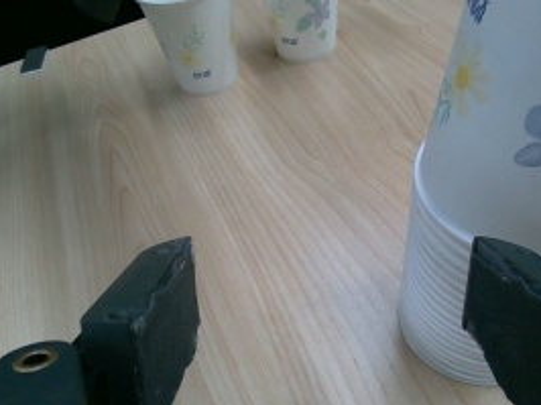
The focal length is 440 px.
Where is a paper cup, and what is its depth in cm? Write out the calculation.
Position in the image: (308, 33)
Opposite edges: (273, 31), (336, 31)
Size in pixels = 336 - 273 = 63 px
Physical size ≈ 5.3 cm
Distance = focal length * physical size / size in pixels = 440 * 5.3 / 63 = 37.0 cm
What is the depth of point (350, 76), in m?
0.36
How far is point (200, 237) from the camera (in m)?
0.27
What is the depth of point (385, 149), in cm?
30.0
